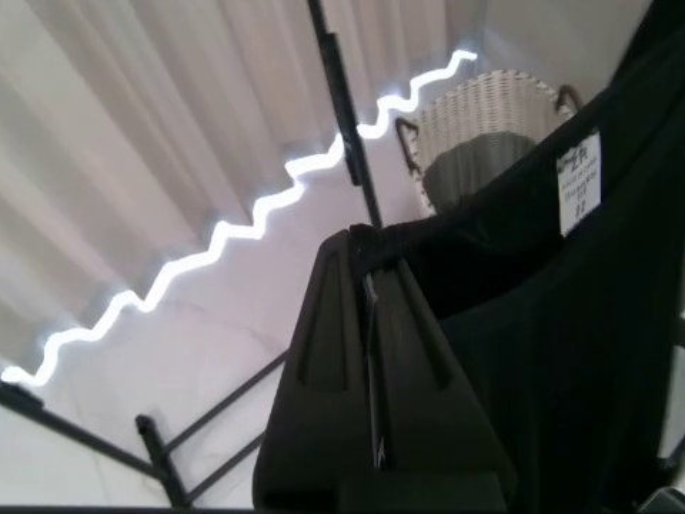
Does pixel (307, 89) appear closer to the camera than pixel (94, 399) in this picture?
No.
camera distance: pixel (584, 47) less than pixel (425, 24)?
Yes.
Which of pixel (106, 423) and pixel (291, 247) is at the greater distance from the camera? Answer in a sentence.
Pixel (291, 247) is further.
